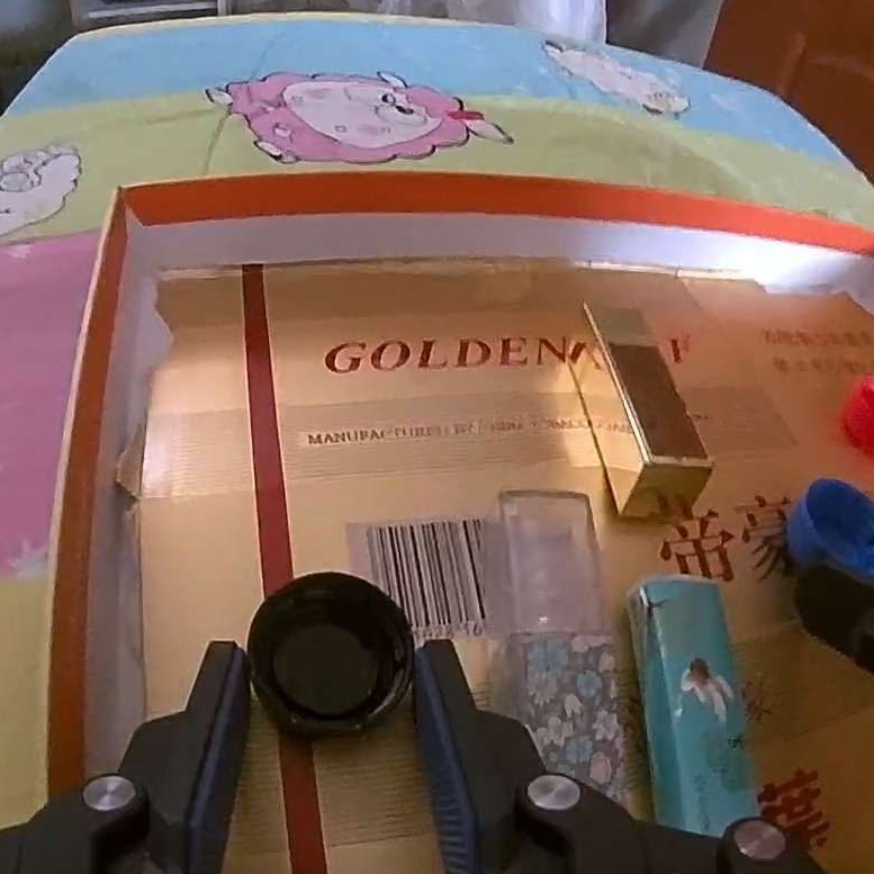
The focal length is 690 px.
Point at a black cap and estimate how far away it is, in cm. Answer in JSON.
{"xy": [331, 649], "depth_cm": 12.1}
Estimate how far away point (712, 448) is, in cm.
16.5
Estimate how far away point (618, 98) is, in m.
0.328
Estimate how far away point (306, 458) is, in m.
0.157
